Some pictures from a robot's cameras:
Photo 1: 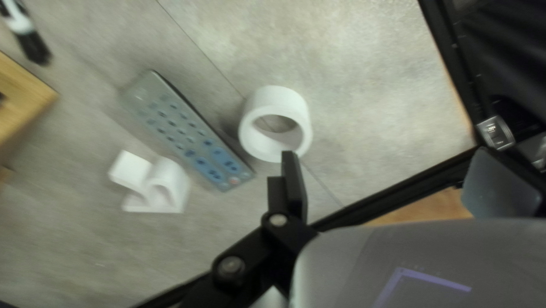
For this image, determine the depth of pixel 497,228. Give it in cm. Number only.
8.4
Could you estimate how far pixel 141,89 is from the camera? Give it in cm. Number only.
26.4
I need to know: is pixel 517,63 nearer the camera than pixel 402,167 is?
no
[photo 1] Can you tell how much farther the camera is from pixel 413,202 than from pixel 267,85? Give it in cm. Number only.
6.5
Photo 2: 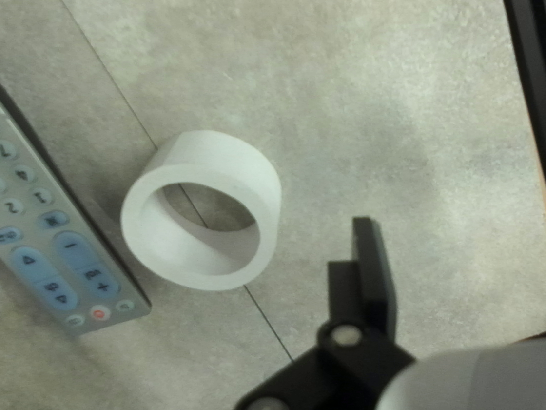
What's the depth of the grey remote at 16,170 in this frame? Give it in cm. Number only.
23.8
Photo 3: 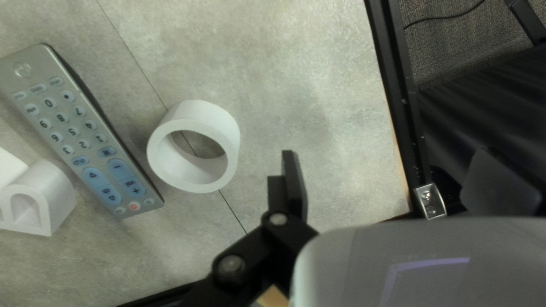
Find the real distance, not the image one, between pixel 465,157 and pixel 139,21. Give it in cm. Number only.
79.1
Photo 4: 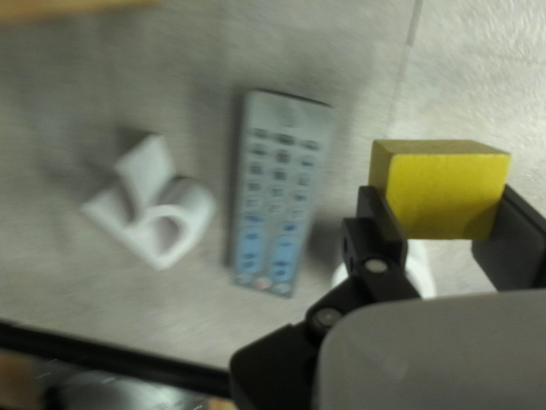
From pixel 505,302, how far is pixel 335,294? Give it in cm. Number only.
4.5
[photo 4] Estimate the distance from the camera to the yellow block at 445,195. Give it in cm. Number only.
13.8
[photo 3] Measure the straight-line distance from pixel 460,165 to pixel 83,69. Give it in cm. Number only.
80.5
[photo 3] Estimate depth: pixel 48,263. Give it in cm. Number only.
33.0
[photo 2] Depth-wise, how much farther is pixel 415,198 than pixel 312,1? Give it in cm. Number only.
3.7
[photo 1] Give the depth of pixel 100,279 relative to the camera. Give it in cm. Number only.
50.4
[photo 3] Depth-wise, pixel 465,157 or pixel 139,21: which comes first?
pixel 139,21
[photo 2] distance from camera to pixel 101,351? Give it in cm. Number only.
31.9
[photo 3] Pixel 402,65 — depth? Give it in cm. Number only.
23.6
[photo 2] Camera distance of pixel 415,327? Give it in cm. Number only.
29.7
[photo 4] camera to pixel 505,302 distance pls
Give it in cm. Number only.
8.3
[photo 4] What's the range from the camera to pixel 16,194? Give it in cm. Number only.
32.5
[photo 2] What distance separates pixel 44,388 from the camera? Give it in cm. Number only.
33.5
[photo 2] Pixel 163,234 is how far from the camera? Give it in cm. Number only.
24.8
